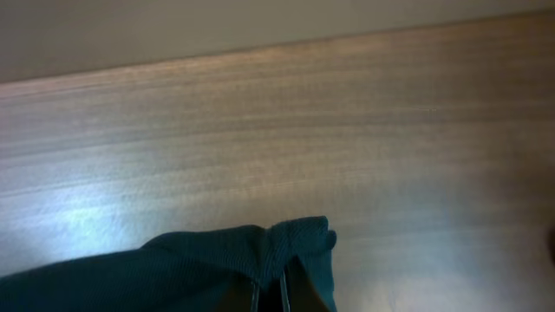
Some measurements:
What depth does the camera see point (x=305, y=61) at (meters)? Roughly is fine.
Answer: The camera is 0.34 meters from point (x=305, y=61).
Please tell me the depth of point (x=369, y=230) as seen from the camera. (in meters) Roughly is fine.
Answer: It's 0.30 meters away.
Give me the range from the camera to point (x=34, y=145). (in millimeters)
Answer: Maybe 316 millimeters.
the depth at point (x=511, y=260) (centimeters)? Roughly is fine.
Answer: Around 30 centimeters.
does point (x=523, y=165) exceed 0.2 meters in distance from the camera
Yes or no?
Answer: yes
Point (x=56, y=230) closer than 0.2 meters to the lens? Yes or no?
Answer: no
